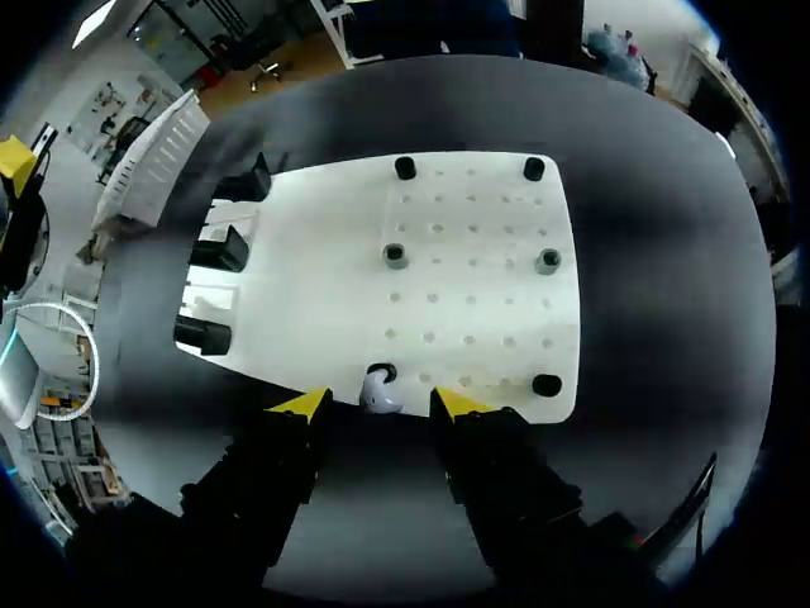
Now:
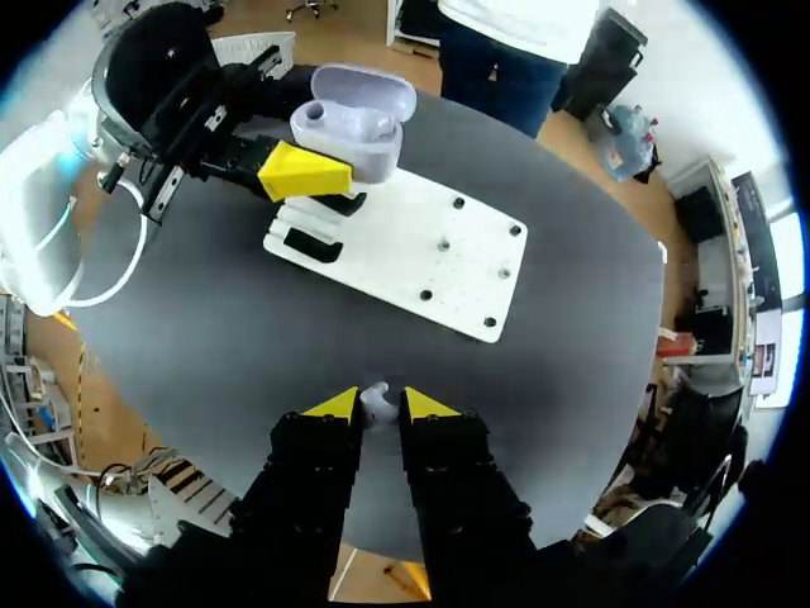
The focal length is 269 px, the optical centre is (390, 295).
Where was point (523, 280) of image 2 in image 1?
[587, 262]
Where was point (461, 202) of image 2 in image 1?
[406, 162]
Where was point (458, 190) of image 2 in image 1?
[406, 151]
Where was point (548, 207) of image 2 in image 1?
[571, 120]
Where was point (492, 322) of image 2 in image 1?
[547, 381]
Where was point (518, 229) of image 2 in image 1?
[540, 165]
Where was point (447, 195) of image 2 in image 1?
[384, 165]
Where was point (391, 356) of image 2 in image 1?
[353, 485]
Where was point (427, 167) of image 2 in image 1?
[348, 144]
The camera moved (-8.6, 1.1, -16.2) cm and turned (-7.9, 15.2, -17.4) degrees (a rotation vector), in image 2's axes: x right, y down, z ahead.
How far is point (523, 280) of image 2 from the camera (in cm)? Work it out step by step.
In image 1: (587, 262)
Lens distortion: too large to triangulate
Depth by eye ≈ 30.9 cm
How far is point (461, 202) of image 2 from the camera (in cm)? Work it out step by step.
In image 1: (406, 162)
Lens distortion: too large to triangulate
Depth by eye ≈ 30.2 cm
